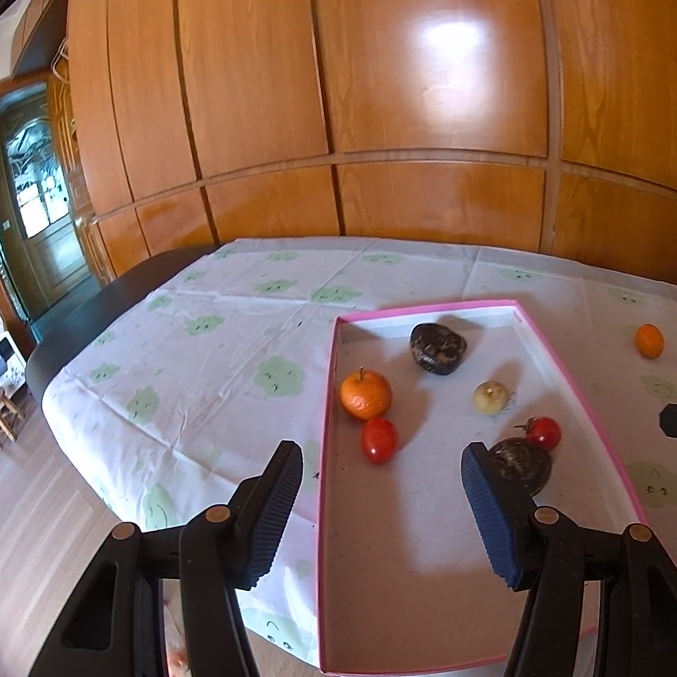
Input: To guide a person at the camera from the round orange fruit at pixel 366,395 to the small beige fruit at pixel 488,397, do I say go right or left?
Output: right
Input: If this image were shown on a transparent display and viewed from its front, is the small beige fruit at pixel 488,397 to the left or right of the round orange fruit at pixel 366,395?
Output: right
